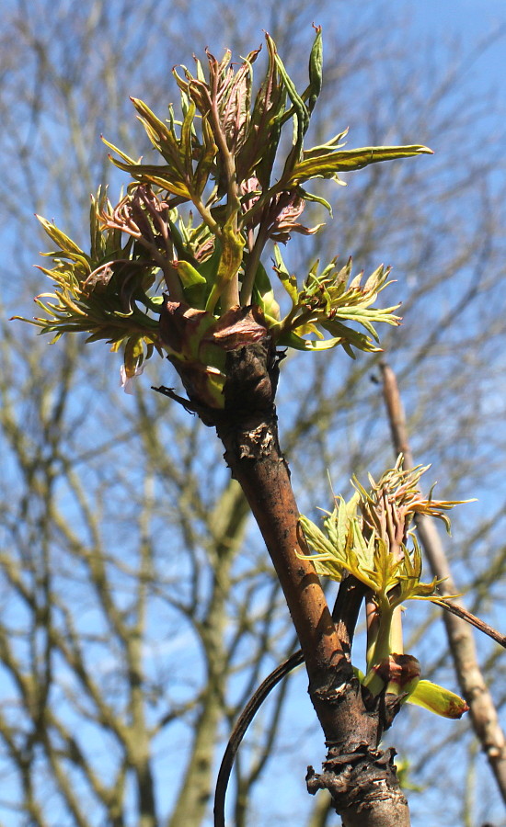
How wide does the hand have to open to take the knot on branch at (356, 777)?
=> About 1.9 cm
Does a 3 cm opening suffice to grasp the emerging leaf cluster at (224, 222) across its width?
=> Nope
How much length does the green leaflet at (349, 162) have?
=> About 3.2 cm
